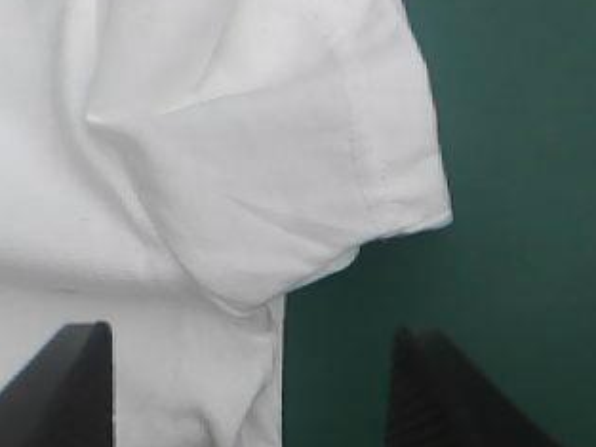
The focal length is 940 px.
Please tell me the depth of the spot at <103, 385> as seen from the camera.
around 4.5 inches
Would the spot at <231, 248> be more than 20 inches from the camera in this shot?
no
The spot at <581, 261> closer than the spot at <476, 427>?
no
How far would I have to move to get from the spot at <103, 385> to the wrinkled sleeve hem seen at <290, 181> in a straight line?
around 5.4 inches
What distance separates the spot at <581, 261> from the spot at <416, 174>?
around 2.3 inches
What is the Euclidean distance between the spot at <176, 80> and the spot at <499, 141>?
around 3.7 inches
What's the distance from my viewpoint to the wrinkled sleeve hem seen at <290, 181>?
around 9.7 inches
